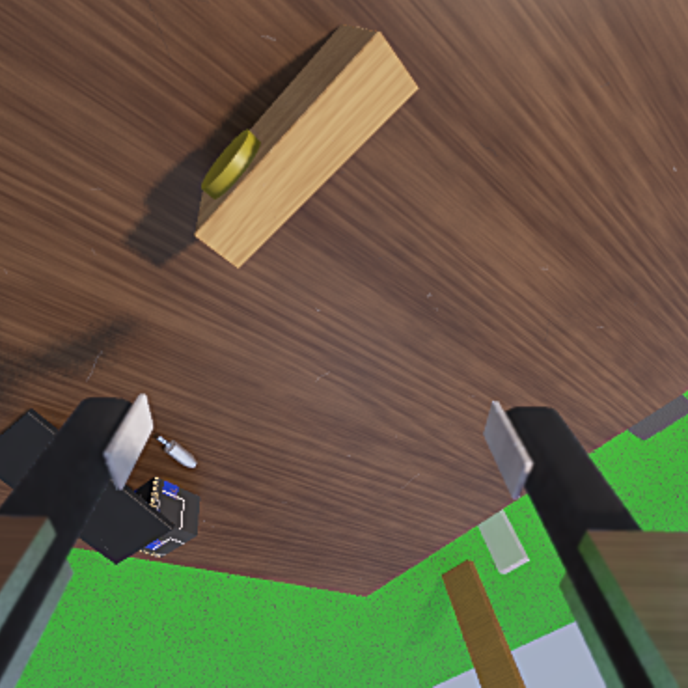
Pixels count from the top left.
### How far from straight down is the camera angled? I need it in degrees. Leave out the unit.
41

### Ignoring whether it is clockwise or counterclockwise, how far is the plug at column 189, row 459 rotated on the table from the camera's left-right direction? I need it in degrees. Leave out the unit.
66

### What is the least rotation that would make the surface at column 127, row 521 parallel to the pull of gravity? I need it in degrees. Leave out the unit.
72

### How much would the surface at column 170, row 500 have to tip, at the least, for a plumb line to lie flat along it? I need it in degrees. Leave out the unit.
0

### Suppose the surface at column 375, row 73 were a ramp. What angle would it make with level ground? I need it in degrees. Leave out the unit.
0

